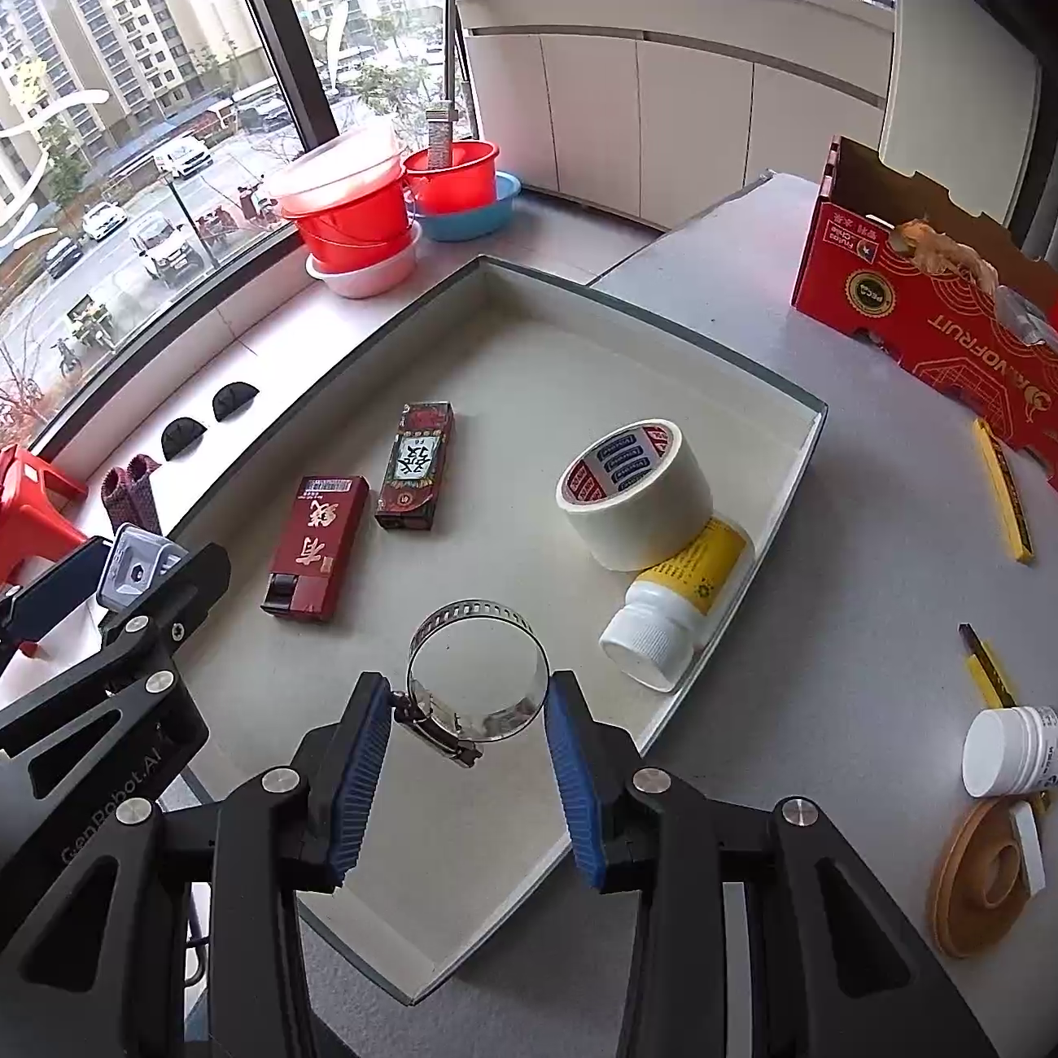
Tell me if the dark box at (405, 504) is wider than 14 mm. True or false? True.
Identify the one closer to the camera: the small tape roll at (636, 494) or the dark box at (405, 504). The small tape roll.
